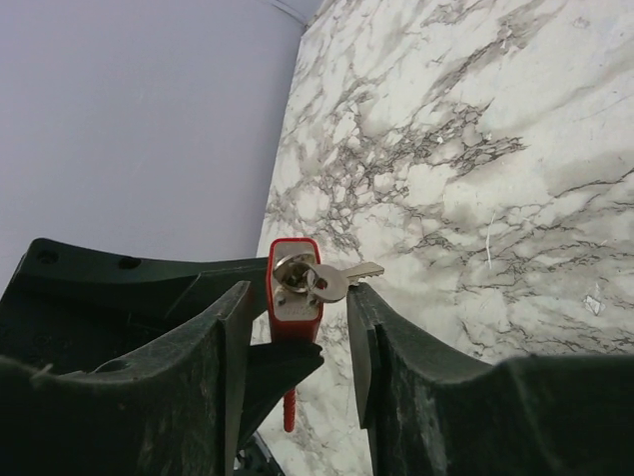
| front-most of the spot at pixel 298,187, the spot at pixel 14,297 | spot at pixel 14,297 |
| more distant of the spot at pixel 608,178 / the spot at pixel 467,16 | spot at pixel 467,16 |
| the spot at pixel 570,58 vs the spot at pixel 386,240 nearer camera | spot at pixel 570,58 |
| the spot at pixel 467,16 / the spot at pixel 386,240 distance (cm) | 21.7 |
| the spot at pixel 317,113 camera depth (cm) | 62.5 |
